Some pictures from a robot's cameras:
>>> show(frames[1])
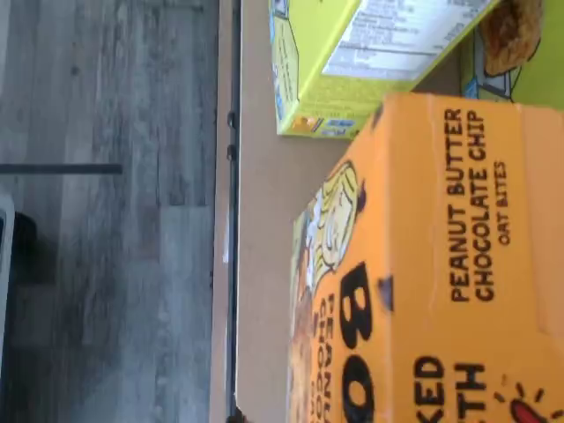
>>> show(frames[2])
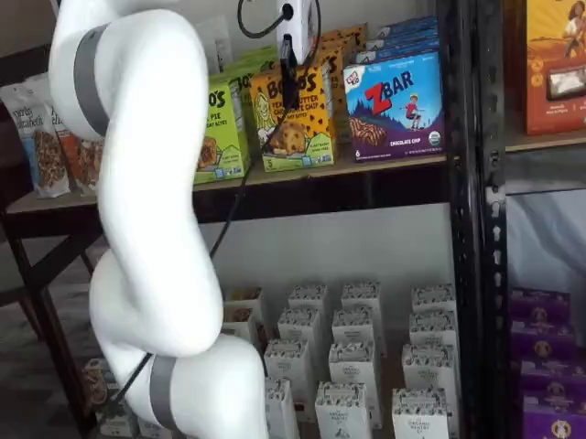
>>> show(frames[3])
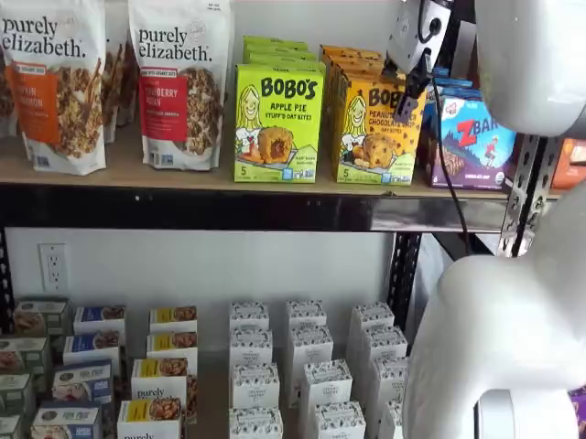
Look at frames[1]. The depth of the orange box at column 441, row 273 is 0.121 metres.
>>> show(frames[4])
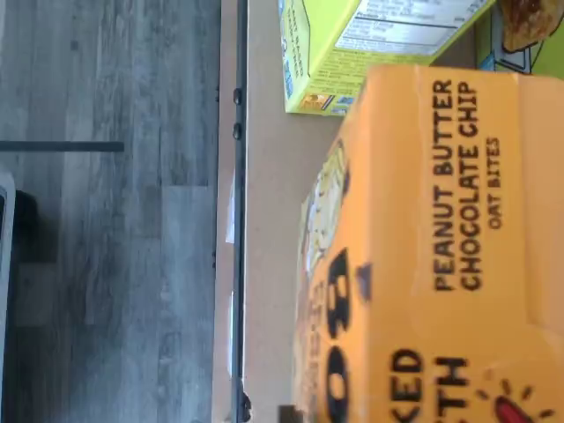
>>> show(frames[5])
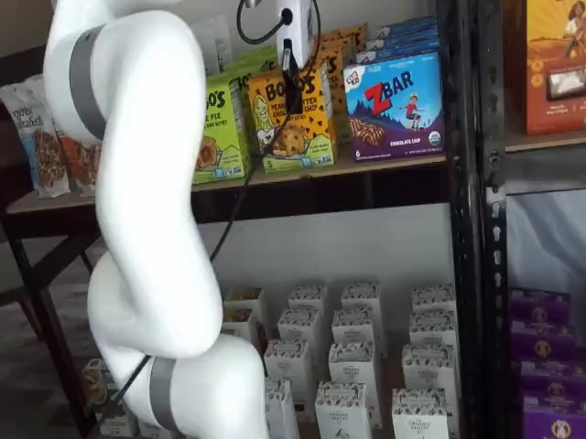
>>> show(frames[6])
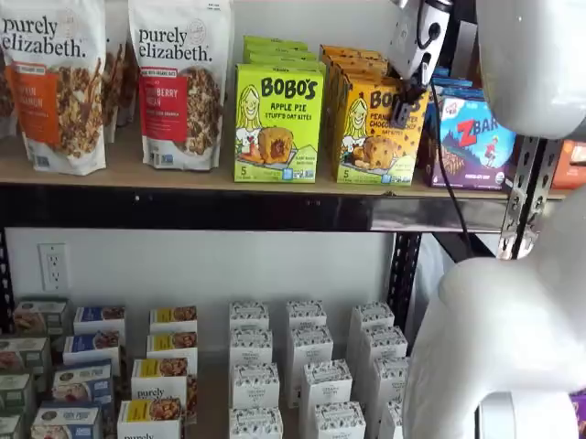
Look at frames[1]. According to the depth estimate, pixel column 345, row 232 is 0.154 metres from the camera.
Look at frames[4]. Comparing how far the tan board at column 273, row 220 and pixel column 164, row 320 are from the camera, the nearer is the tan board at column 273, row 220.
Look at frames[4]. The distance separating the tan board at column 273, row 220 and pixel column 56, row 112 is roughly 0.842 metres.
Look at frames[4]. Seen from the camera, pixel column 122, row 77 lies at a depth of 0.995 metres.
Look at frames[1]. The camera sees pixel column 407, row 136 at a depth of 0.128 metres.
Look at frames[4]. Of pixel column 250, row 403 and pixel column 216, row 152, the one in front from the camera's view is pixel column 250, row 403.
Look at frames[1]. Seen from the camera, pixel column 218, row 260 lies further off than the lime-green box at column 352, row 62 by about 0.687 metres.
